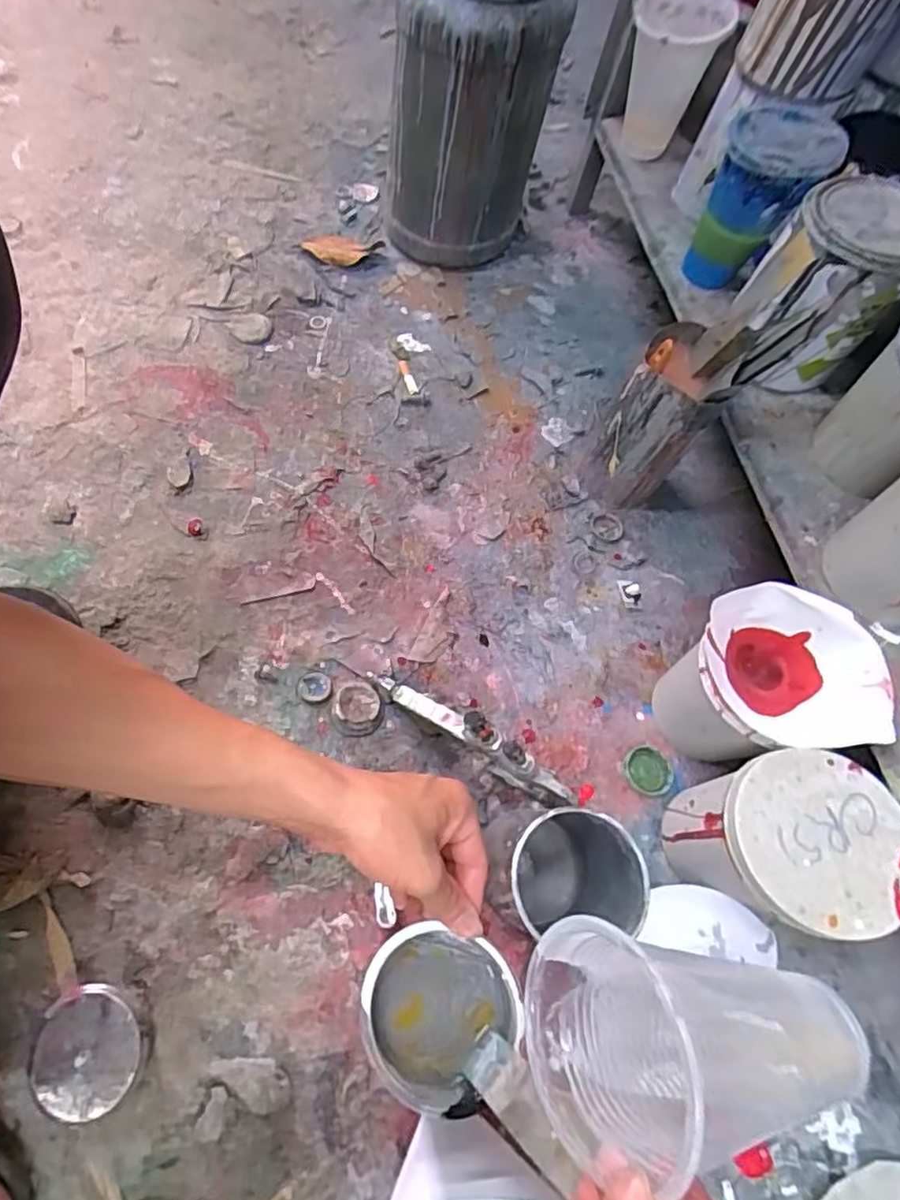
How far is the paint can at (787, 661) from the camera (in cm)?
50.6
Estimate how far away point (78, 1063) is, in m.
0.44
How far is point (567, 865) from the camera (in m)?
0.39
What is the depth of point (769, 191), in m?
0.54
